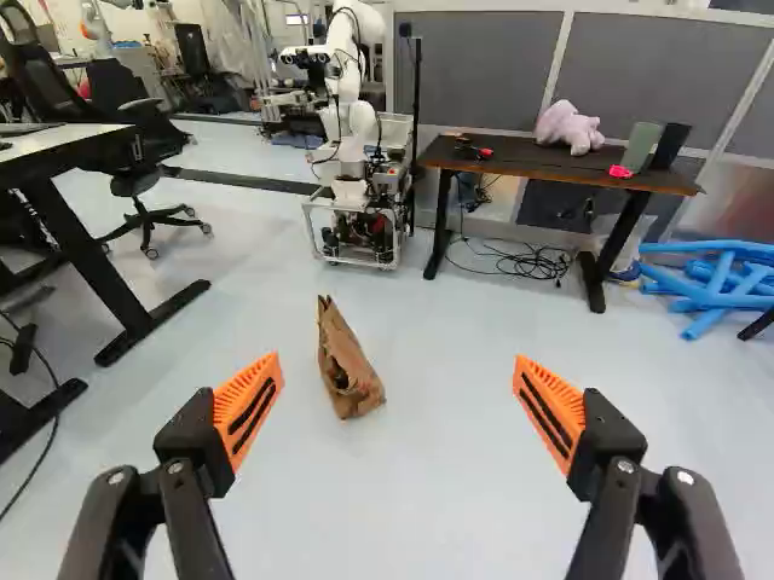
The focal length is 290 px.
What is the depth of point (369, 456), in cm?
93.5
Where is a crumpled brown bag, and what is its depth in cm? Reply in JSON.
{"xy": [347, 366], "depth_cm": 86.1}
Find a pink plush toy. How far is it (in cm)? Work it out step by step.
Position in the image: (569, 127)
Endpoints: (541, 116), (600, 146)
Size in pixels = √((600 - 541)² + (146 - 116)²) = 66 px
Real size ≈ 30.7 cm
Distance = focal length × real size / size in pixels = 290 × 30.7 / 66 = 134.9 cm
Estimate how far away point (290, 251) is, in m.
1.859
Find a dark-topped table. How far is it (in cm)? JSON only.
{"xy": [541, 164], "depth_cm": 122.6}
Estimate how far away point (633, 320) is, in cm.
139.4
